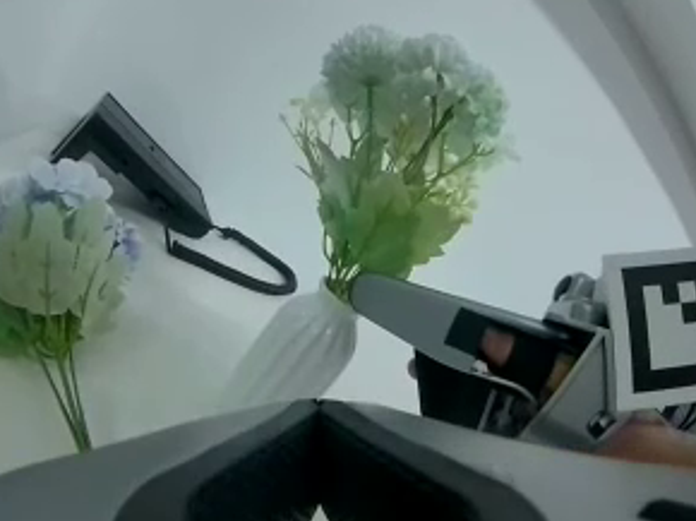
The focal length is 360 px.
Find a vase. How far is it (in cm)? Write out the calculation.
Position in the image: (306, 346)
Opposite edges: (258, 336), (327, 388)
Apparent size = √((327 - 258)² + (388 - 336)²) = 86 px
Real size ≈ 5.4 cm
Depth = focal length · real size / apparent size = 360 · 5.4 / 86 = 22.6 cm
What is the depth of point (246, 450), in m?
0.07
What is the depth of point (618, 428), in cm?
10.9
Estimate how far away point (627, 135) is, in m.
0.62
